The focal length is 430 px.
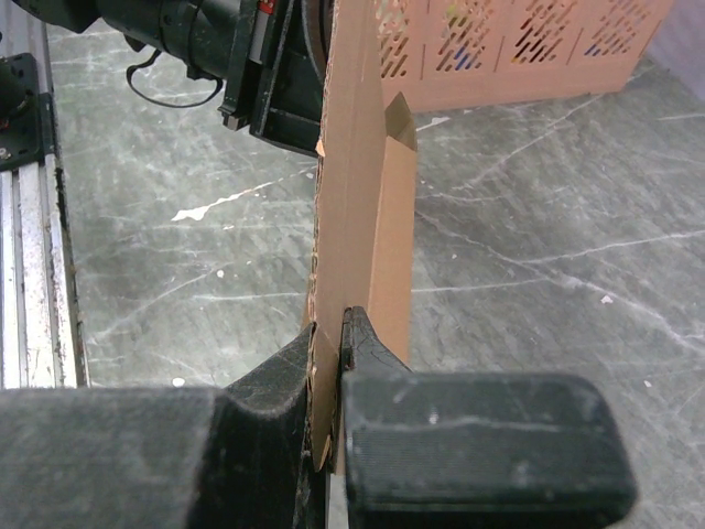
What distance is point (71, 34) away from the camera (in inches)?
24.09

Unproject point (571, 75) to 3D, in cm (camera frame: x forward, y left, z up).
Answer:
(48.2, -23.6, 20.9)

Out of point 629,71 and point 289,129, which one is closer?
point 289,129

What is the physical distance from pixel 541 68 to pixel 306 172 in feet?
0.920

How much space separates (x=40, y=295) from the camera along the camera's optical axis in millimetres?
416

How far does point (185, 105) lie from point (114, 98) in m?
0.100

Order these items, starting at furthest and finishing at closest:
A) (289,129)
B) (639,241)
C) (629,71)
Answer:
1. (629,71)
2. (639,241)
3. (289,129)

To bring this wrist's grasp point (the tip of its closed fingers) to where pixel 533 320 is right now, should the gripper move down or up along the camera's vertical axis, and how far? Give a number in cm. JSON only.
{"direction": "down", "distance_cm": 3.5}

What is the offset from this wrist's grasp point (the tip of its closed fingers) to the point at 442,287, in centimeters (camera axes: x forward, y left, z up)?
(25.3, -7.9, -0.7)

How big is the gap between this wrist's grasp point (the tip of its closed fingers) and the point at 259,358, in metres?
0.253

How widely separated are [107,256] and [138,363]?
0.124 metres

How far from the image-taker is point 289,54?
273 millimetres

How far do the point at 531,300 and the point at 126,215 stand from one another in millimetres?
418

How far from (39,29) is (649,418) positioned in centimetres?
87.5

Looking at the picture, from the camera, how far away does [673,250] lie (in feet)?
1.342

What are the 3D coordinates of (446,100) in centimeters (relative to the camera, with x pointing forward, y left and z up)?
(49.7, -9.9, 18.5)

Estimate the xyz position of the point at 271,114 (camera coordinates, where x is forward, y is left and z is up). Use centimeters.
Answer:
(29.2, 6.0, 9.9)

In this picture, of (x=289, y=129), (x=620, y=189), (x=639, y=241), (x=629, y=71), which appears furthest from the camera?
(x=629, y=71)

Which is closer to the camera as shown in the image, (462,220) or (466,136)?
(462,220)

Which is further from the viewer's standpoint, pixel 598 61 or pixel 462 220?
pixel 598 61

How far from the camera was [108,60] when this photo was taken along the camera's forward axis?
58.1 centimetres

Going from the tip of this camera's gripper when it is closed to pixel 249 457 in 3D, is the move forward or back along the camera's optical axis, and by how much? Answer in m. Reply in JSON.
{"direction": "back", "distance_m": 0.105}

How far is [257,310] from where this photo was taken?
39.9 cm

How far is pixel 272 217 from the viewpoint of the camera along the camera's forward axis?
44.7 cm

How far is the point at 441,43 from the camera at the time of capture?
43.1 cm

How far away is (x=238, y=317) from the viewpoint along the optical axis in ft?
1.301

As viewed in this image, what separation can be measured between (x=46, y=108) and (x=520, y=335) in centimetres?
61.3
